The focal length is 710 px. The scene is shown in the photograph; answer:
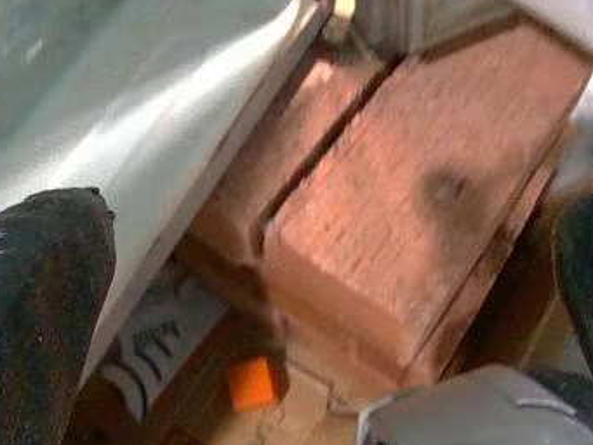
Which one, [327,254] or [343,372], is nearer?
[327,254]

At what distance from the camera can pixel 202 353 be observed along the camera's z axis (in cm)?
52.0

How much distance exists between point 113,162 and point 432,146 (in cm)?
16.1

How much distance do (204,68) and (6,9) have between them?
9.2cm

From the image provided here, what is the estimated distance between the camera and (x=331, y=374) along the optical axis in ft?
1.626

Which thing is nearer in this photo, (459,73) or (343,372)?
(459,73)

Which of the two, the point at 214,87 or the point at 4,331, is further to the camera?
the point at 214,87

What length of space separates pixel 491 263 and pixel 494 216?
0.060 meters

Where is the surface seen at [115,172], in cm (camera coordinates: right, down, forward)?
(-8.2, -2.2, 31.6)

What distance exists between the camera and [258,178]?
14.32 inches

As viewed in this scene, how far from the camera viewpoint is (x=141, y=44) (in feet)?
1.130

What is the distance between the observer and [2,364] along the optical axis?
0.066 m

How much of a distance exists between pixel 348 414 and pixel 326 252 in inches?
7.38

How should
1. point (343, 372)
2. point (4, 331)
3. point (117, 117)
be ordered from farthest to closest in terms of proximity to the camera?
point (343, 372), point (117, 117), point (4, 331)

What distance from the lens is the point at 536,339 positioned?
0.458m

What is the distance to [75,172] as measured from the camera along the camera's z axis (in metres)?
0.316

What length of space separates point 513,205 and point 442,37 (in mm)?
109

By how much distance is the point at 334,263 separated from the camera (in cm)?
34.2

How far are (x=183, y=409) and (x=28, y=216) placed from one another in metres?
0.443

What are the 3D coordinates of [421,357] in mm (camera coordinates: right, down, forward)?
(62, 67, 358)

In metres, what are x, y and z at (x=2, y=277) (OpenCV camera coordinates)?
(-0.029, 0.005, 0.070)

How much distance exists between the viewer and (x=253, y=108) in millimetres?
343

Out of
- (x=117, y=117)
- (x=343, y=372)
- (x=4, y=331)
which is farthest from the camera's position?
(x=343, y=372)
